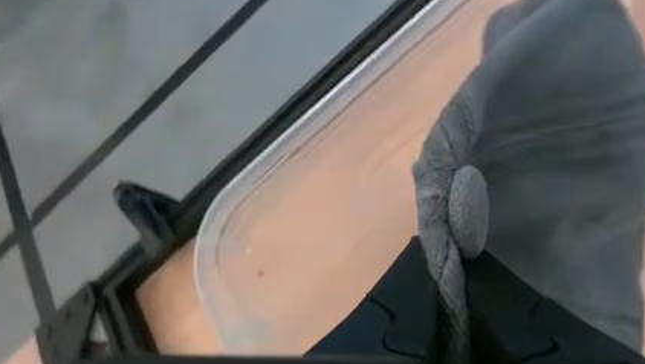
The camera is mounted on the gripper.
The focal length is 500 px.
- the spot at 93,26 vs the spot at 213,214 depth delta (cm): 174.0
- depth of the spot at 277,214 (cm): 36.2
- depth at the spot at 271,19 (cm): 170.5
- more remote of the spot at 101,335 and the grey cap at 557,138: spot at 101,335
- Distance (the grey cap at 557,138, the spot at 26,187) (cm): 212.6
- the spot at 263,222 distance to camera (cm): 36.4
